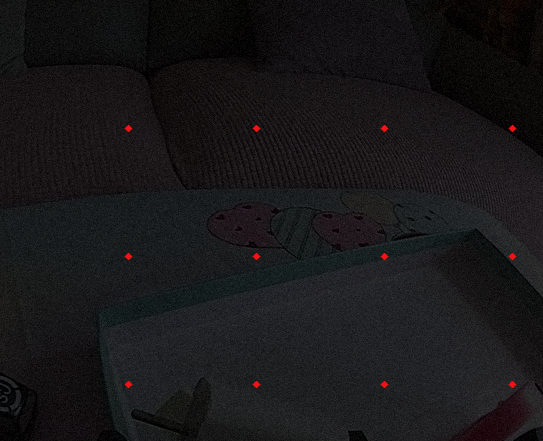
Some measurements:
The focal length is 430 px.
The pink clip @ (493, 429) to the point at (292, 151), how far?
37.6 cm or so.
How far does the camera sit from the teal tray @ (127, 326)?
20.6 cm, roughly.
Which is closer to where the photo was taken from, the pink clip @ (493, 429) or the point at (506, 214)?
That's the pink clip @ (493, 429).
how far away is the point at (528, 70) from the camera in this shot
Its depth is about 92.2 cm.
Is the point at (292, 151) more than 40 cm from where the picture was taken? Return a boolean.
true
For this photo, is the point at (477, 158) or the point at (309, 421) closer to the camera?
The nearer one is the point at (309, 421).
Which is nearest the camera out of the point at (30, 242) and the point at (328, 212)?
It looks like the point at (30, 242) is nearer.
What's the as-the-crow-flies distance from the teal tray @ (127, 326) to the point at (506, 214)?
Around 56.3 cm.
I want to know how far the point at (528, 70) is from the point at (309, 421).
It's about 115.8 cm.
